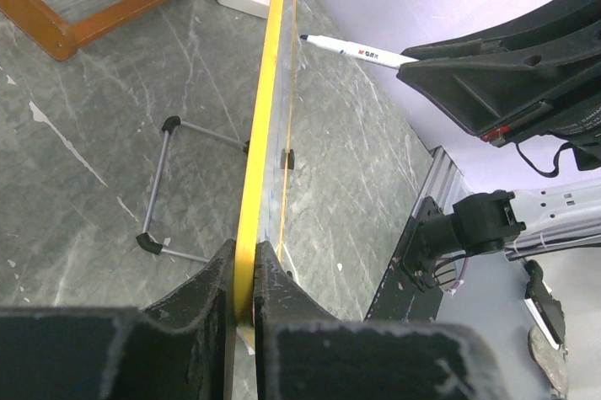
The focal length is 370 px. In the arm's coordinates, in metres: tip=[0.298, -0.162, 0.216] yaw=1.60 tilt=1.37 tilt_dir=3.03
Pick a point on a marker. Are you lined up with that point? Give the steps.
Marker: pixel (353, 53)
Going straight down, the gripper lands at: (113, 311)
Gap right in the image ≈ 0.083 m
Gap up in the image ≈ 0.160 m
Image right, in the arm's axes = (cos(yaw), sin(yaw)) = (cos(1.60), sin(1.60)) = (-0.029, 1.000)
Image up, in the arm's axes = (-sin(yaw), cos(yaw)) = (-1.000, -0.029)
Move = gap right · image right + gap up · image up = 0.083 · (-0.029, 1.000) + 0.160 · (-1.000, -0.029) = (-0.162, 0.078) m
New position = tip + move = (0.298, -0.162) + (-0.162, 0.078) = (0.136, -0.084) m
Distance to move = √((-0.162)² + 0.078²) = 0.180 m
Lined up (within 0.02 m)? 0.180 ≥ 0.02, so no
